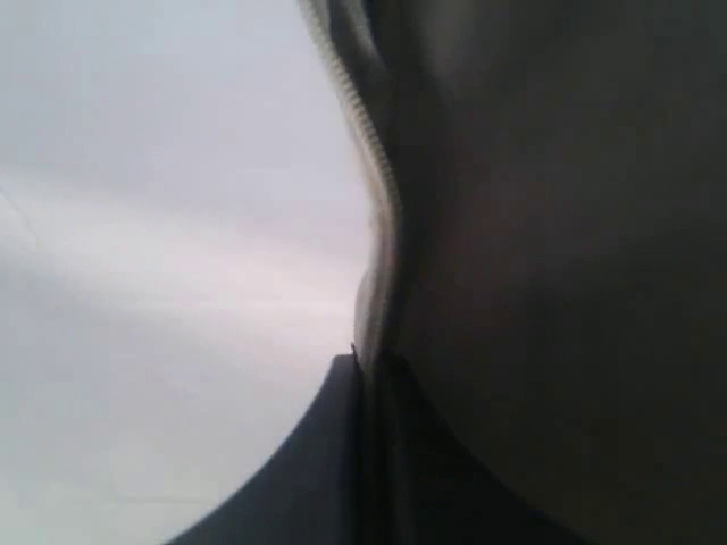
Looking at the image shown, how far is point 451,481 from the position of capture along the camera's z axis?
0.072m

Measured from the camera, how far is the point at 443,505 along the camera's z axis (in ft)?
0.218

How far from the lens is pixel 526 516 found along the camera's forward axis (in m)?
0.064

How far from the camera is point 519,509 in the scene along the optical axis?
6.6 cm

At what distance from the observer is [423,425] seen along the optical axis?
87mm

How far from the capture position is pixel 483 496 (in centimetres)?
6.9

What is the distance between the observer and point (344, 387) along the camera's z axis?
0.099 meters

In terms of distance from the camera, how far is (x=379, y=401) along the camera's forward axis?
99mm
